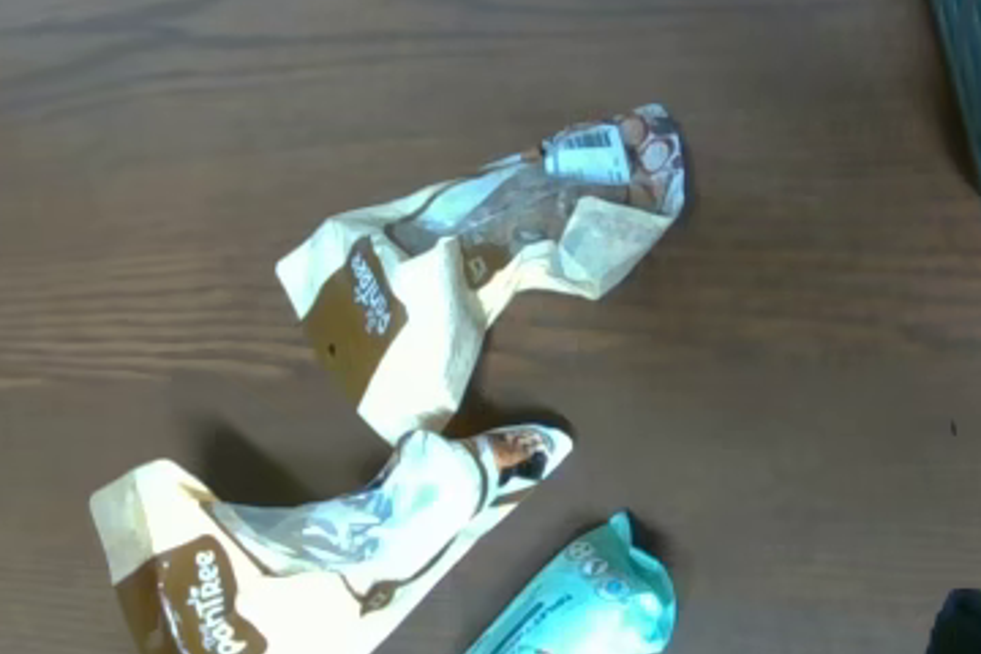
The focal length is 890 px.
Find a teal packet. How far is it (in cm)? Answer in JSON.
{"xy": [587, 622], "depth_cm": 35.3}
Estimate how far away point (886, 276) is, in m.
0.409
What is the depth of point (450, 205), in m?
0.473
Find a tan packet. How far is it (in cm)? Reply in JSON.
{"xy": [404, 273], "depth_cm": 42.0}
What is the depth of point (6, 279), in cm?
57.0
